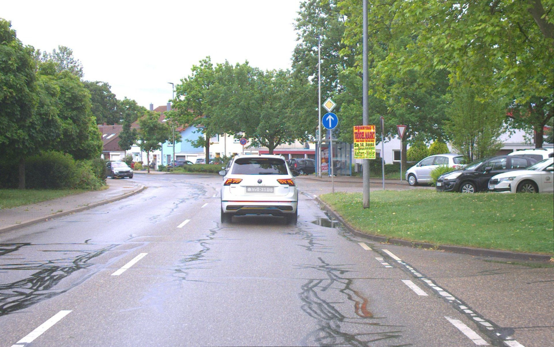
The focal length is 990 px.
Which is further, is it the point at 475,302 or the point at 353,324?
the point at 475,302

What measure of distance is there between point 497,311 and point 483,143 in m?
27.9

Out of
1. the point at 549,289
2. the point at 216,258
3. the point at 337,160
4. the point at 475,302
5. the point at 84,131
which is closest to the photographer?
the point at 475,302

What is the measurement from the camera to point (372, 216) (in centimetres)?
2365

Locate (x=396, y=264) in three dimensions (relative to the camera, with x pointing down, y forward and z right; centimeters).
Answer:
(141, 1491, 184)

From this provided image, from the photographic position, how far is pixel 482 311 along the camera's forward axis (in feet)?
34.2

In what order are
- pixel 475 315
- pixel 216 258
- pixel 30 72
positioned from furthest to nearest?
pixel 30 72 → pixel 216 258 → pixel 475 315

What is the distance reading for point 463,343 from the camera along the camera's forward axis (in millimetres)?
8467

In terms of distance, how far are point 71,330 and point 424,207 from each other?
1655 centimetres

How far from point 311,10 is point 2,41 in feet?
148

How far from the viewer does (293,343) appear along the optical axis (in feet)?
27.7

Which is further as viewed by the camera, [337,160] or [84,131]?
[337,160]

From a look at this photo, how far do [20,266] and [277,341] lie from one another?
7.15m

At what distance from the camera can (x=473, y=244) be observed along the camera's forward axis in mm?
16697

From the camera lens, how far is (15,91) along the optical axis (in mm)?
26382

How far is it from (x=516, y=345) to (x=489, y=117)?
96.9ft

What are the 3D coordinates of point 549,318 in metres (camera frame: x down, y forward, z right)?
(1.47, 9.91, 2.75)

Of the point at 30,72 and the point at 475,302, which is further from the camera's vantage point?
the point at 30,72

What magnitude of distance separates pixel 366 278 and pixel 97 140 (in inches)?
1414

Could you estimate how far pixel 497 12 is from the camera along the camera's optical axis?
81.6 ft

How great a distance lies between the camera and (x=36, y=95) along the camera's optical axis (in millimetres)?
27672

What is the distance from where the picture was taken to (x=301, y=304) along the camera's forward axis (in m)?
10.6

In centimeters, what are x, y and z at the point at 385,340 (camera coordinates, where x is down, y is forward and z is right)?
(149, 871, 98)
